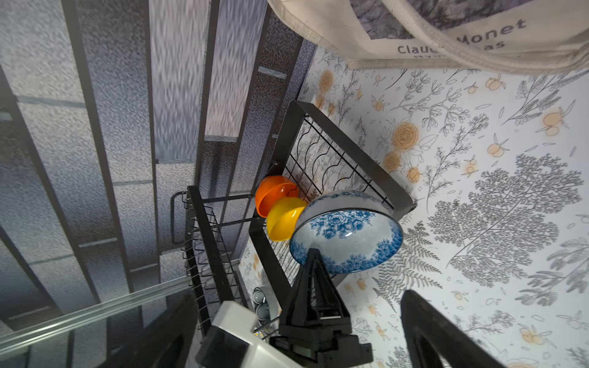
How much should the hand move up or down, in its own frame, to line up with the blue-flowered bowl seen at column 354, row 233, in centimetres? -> 8 centimetres down
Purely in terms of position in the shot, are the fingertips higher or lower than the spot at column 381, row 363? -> higher
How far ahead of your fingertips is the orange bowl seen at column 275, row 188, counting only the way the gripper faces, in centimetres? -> 36 centimetres
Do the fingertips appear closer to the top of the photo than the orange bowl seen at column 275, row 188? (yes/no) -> no
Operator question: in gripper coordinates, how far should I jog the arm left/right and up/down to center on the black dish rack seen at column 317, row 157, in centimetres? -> 4 centimetres to the right; 5 centimetres down
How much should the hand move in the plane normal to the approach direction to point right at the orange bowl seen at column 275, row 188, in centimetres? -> 5 centimetres to the left; 13 centimetres down
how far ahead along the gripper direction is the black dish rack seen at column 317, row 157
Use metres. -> 0.34 metres
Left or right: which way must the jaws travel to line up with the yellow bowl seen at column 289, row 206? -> left
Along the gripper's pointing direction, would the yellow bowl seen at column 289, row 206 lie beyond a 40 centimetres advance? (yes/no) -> no
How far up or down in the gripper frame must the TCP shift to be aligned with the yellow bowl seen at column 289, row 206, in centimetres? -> 14 centimetres down
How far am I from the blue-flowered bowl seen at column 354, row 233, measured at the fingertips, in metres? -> 0.19 metres
